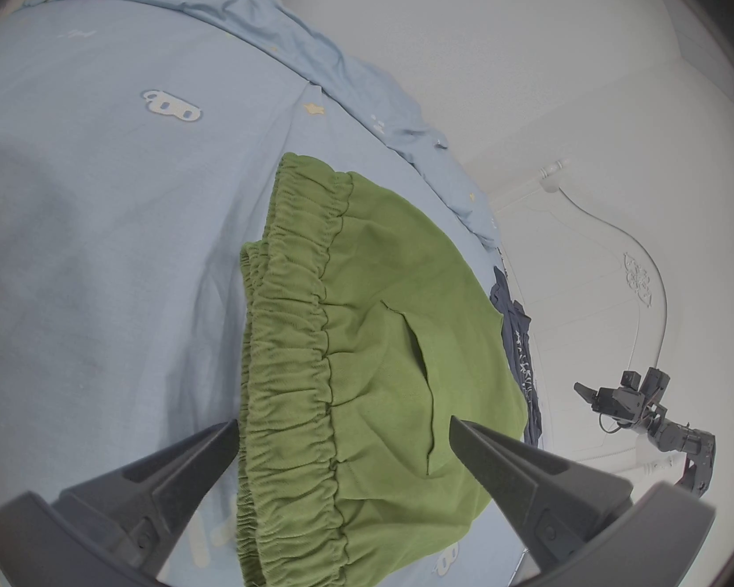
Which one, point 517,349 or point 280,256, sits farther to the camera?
point 517,349

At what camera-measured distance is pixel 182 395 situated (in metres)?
0.067

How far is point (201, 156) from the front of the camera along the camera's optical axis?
112 millimetres

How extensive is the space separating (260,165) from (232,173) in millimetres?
29

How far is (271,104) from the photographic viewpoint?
18.9 centimetres

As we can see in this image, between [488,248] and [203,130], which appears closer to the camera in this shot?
[203,130]

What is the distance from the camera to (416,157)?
0.450 metres

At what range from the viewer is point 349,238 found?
0.350 ft

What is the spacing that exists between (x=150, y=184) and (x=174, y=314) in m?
0.075

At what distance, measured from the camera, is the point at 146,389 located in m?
0.058

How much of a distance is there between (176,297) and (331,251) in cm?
7.2

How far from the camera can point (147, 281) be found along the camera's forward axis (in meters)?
0.072

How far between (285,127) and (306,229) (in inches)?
7.10

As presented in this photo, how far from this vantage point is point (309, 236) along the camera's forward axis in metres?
0.087

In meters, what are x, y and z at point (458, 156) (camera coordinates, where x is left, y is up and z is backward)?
(-0.664, 0.977, -1.459)

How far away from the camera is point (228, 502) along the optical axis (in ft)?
0.196

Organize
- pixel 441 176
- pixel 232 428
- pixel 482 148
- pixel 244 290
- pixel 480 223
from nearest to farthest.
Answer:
pixel 232 428, pixel 244 290, pixel 441 176, pixel 480 223, pixel 482 148

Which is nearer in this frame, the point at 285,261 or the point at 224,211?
the point at 285,261

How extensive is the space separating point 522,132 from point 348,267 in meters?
1.866

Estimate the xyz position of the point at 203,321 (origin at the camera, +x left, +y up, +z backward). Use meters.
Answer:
(0.072, -0.012, -0.085)

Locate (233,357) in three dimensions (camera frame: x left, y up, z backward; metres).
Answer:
(0.060, -0.028, -0.090)

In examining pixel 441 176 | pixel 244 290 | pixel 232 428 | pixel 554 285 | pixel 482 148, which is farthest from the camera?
pixel 482 148
